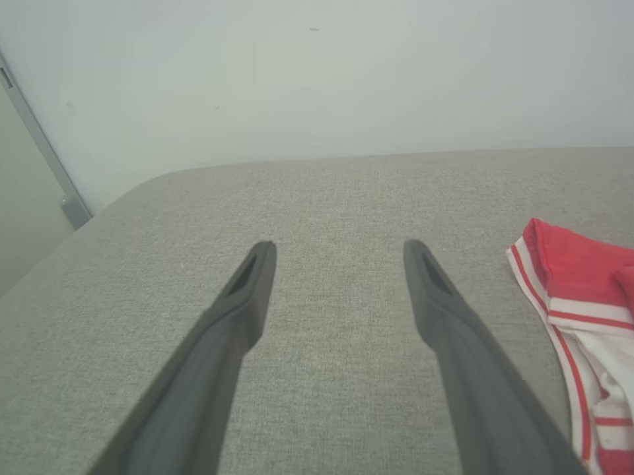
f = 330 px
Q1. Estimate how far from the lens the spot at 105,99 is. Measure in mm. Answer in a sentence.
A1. The distance from the camera to the spot at 105,99 is 668 mm.

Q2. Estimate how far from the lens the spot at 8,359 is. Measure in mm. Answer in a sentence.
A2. The distance from the camera to the spot at 8,359 is 258 mm.

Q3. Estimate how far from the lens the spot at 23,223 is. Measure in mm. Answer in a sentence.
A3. The distance from the camera to the spot at 23,223 is 712 mm.

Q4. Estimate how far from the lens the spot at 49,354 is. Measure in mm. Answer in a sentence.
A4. The distance from the camera to the spot at 49,354 is 253 mm.

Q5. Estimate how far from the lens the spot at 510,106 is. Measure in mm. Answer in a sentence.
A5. The distance from the camera to the spot at 510,106 is 543 mm.

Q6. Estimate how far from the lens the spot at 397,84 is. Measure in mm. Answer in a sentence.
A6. The distance from the camera to the spot at 397,84 is 555 mm.

